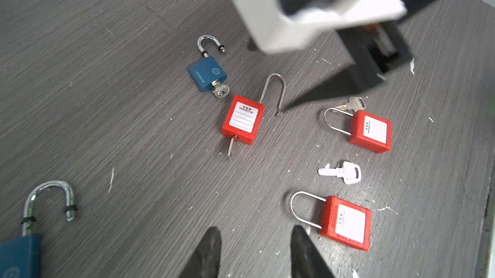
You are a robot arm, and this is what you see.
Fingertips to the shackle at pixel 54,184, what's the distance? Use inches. About 8.9 in
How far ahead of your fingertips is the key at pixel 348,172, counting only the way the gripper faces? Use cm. About 14.2 cm
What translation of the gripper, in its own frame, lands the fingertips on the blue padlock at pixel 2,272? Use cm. Left: 20.1 cm / down: 9.3 cm / forward: 4.2 cm
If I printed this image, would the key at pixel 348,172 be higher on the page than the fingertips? Yes
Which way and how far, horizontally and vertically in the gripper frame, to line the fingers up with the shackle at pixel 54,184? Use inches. Left: 7.6 in / down: 2.3 in
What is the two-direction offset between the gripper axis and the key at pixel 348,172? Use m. Right: 0.118 m / down: 0.084 m
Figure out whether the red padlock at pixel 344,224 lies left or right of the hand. Right
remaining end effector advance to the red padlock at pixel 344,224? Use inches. About 3.5 in
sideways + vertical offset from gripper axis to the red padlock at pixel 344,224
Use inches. Right: 3.8 in / down: 4.1 in
